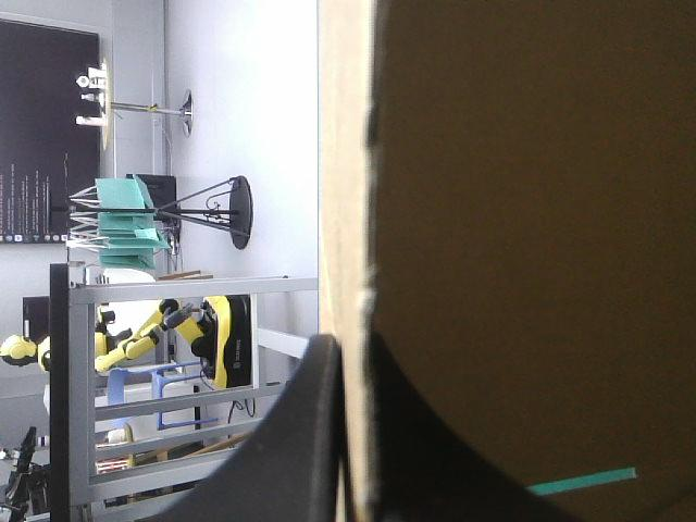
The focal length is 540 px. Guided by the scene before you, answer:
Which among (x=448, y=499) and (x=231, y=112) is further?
(x=231, y=112)

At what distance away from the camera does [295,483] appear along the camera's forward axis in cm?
6.5

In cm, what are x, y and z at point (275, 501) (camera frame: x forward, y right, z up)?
(6.1, -0.8, -3.0)

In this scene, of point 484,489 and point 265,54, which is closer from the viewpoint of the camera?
point 484,489

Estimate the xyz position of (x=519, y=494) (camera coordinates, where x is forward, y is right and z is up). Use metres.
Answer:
(0.063, 0.020, -0.030)

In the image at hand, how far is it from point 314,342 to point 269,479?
1.84 inches

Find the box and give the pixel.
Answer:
(522, 218)

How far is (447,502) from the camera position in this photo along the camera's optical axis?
6.0 cm

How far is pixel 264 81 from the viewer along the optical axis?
2.708 metres

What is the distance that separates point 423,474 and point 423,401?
2.1 cm

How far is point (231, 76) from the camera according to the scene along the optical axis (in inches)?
122.47

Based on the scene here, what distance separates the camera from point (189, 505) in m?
0.061

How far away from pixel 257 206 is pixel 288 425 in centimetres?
274.3

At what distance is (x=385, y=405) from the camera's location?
0.282 ft

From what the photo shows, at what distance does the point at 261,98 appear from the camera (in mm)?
2745

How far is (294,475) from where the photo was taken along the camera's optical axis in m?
0.067
